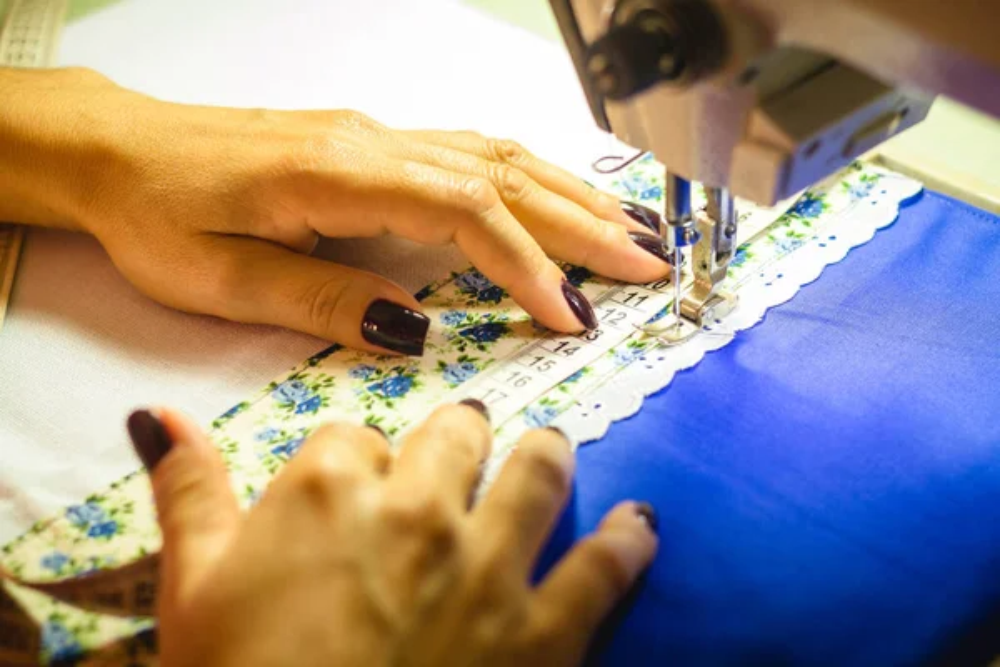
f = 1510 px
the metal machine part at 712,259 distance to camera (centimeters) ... 41.7
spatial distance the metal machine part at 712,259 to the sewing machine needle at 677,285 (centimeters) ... 1.3
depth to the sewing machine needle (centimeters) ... 42.3
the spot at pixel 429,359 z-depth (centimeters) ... 43.0
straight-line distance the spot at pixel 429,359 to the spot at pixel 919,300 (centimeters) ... 14.1
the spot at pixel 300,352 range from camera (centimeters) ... 43.8
